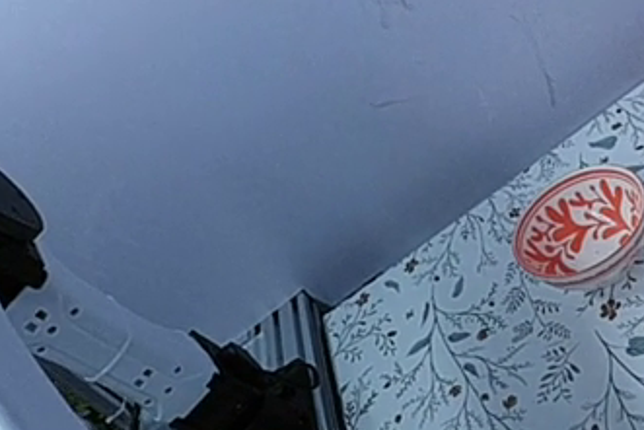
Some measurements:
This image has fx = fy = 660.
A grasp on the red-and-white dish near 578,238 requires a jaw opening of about 11.0 centimeters.
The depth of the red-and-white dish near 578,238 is 54.3 centimeters.
